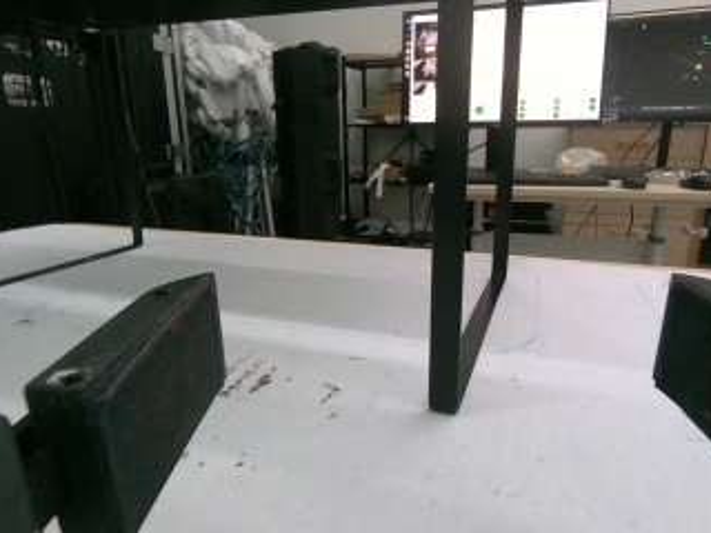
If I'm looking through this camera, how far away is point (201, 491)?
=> ~0.16 m.
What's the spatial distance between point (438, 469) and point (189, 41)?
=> ~2.95 m.
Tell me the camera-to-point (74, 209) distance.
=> ~1.96 m.
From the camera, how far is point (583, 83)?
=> ~1.33 m.
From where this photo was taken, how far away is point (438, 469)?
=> ~0.16 m.
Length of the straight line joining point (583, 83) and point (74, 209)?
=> ~1.87 m.
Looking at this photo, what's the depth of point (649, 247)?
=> ~1.43 m.
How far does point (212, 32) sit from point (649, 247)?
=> ~2.48 m.
